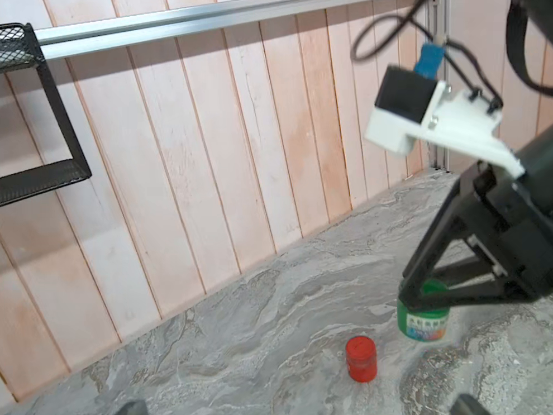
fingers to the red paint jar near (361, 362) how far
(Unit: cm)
32 centimeters.
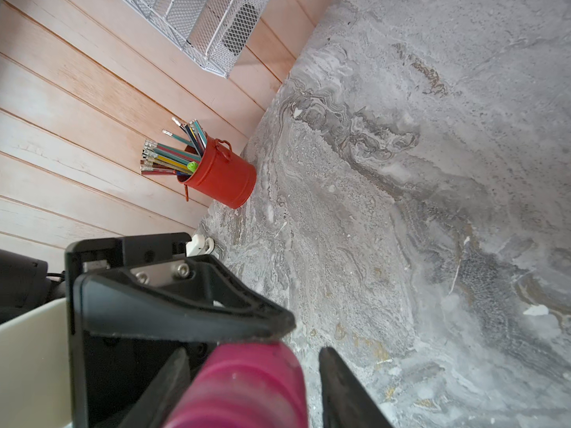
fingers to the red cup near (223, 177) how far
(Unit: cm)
39 centimeters.
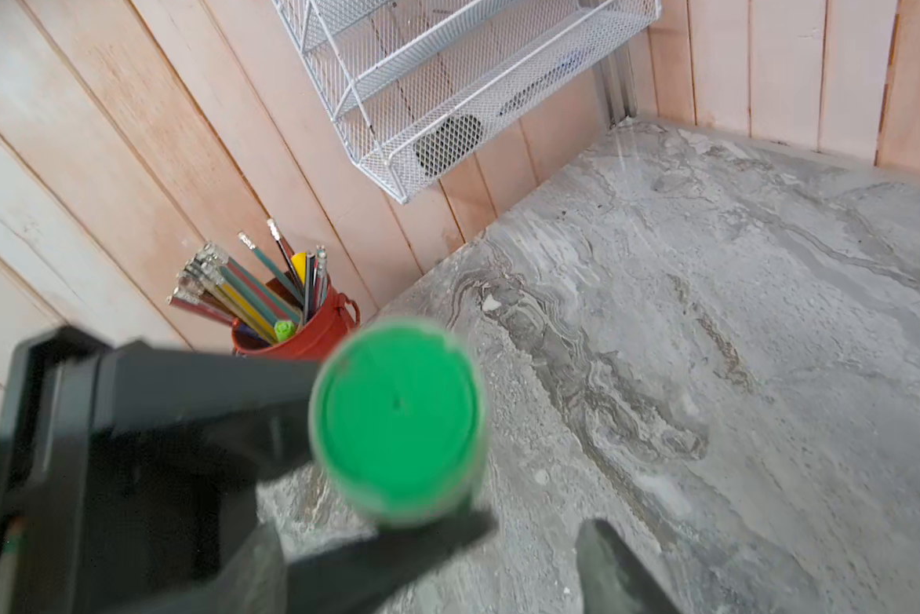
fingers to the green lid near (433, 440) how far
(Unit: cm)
2 centimeters.
